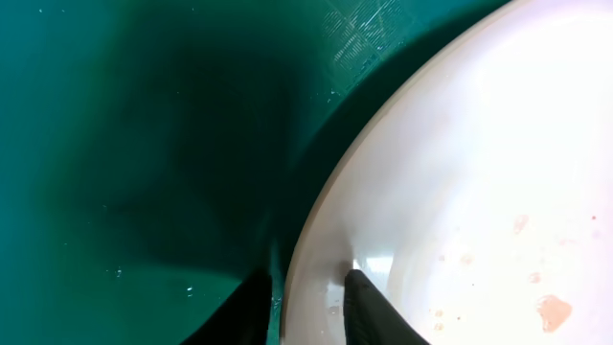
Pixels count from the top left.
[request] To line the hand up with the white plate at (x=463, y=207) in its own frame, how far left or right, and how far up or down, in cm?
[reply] 4.8 cm to the right; 2.1 cm up
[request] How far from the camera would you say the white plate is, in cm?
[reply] 9.5 cm
